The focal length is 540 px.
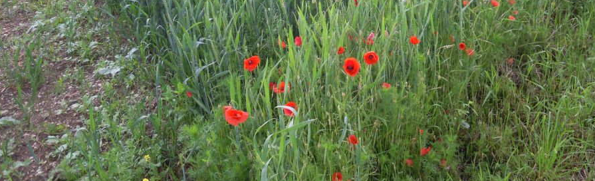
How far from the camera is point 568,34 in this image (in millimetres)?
2942

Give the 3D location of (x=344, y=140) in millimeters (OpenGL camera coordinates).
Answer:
(175, -186, -2024)

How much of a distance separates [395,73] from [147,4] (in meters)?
1.67

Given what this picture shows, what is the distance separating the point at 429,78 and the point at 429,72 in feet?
0.08

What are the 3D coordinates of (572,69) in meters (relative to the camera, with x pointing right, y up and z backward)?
(1.38, 0.11, -2.69)

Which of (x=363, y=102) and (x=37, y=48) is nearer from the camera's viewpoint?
(x=363, y=102)

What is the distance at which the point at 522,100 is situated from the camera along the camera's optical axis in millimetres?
2505

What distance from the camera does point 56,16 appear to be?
3.65 meters

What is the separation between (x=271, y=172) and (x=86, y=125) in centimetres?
127

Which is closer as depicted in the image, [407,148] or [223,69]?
[407,148]

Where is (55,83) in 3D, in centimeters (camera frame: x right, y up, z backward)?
(-132, 4, -296)

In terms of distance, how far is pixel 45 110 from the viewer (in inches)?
108

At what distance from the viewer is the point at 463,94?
8.18 feet

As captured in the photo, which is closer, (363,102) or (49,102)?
(363,102)

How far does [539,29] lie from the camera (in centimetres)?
288

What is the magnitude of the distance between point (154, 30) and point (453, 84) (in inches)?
64.7

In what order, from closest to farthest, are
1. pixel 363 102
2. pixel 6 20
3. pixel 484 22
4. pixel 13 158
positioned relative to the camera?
1. pixel 363 102
2. pixel 13 158
3. pixel 484 22
4. pixel 6 20

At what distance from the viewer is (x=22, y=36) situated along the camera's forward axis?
11.2 feet

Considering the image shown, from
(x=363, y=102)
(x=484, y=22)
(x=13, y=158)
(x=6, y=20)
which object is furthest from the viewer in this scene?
(x=6, y=20)

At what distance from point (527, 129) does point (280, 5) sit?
1.36m

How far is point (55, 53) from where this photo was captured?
3.25m

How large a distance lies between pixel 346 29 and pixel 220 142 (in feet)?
2.24

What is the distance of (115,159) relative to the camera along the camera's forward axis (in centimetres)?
216
